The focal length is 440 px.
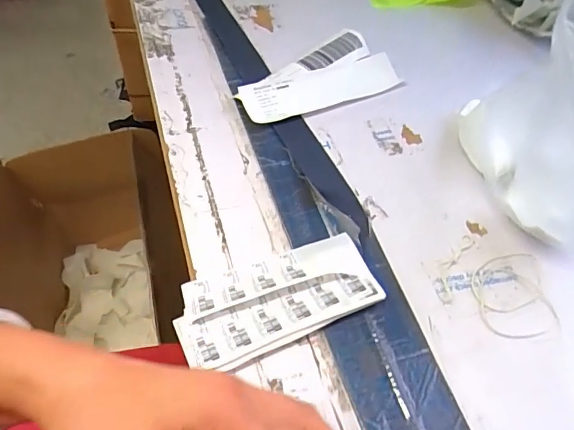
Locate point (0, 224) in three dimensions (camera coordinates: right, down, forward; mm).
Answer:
(-709, 23, 1096)

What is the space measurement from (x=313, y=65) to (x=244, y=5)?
0.201 meters

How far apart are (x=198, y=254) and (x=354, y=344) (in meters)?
0.156

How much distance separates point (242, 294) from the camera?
0.352 metres

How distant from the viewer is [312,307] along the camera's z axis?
353mm

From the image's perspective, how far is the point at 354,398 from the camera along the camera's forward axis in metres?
0.325

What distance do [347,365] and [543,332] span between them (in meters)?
0.164

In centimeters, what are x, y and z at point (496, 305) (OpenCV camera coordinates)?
(17.7, 7.6, 37.3)

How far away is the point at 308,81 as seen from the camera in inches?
20.93

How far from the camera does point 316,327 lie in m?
0.347

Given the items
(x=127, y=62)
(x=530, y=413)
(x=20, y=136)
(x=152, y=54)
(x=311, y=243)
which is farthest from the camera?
(x=20, y=136)

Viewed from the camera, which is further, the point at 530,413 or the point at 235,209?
the point at 235,209

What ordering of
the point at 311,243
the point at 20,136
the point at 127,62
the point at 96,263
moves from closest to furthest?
1. the point at 311,243
2. the point at 127,62
3. the point at 96,263
4. the point at 20,136

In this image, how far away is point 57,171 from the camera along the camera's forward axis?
98.1cm

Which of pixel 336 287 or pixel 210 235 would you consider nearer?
pixel 336 287

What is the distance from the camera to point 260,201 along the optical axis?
0.437m

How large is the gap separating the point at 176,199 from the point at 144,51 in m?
0.275

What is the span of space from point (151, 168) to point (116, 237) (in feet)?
0.991

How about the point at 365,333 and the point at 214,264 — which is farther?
the point at 214,264

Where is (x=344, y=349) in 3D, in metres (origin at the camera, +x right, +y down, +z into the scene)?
(0.045, 0.105, 0.346)

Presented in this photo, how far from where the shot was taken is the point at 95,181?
1.019m

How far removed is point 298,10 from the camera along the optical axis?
0.711m

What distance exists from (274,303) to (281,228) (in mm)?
84
